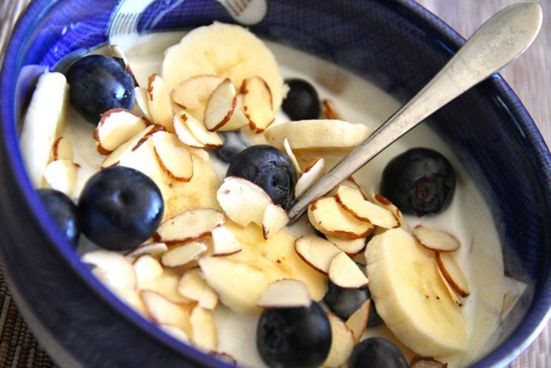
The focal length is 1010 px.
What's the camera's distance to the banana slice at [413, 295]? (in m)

Estimated at 0.217 meters.

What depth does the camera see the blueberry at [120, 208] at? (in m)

0.198 meters from the camera.

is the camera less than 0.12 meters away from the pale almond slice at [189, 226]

No.

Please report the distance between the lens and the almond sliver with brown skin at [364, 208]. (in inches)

9.0 inches from the camera.

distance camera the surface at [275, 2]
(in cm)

Maybe 25.2 centimeters.

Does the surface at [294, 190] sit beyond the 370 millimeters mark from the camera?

No.

